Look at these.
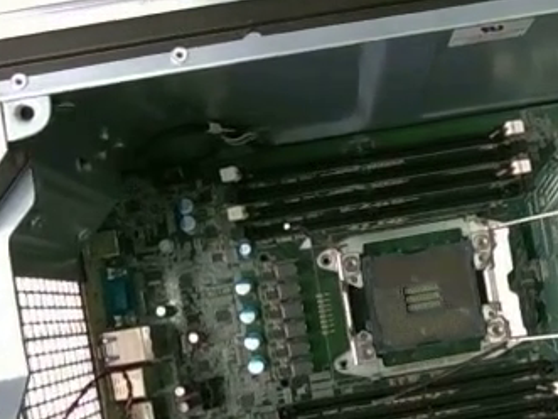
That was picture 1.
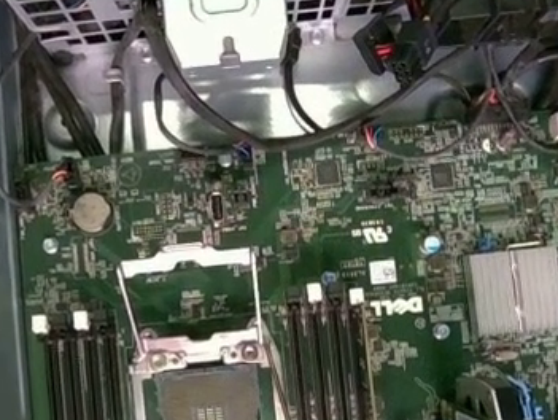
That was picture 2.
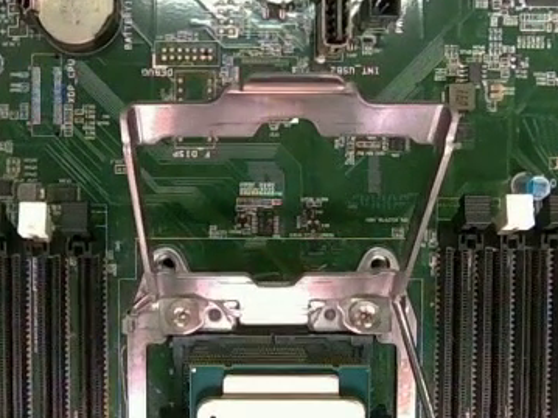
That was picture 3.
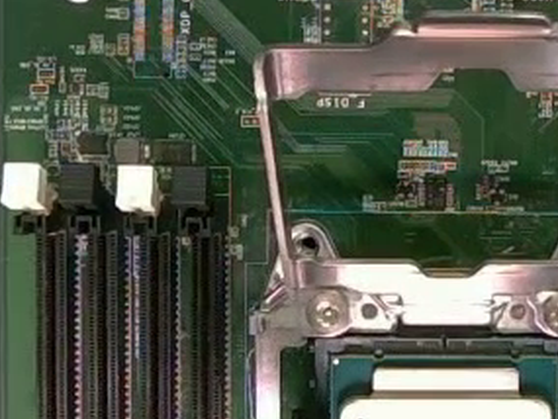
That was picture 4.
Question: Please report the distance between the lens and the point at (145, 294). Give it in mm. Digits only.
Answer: 161

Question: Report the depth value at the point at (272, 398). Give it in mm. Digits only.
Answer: 161

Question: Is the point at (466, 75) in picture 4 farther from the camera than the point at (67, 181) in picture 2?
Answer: No.

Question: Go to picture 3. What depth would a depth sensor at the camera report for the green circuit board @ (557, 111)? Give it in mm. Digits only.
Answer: 167

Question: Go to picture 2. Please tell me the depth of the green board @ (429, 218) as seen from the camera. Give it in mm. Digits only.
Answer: 330

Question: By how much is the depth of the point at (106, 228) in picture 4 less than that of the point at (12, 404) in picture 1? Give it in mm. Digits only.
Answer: 55

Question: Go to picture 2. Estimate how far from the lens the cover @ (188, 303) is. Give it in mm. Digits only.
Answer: 318

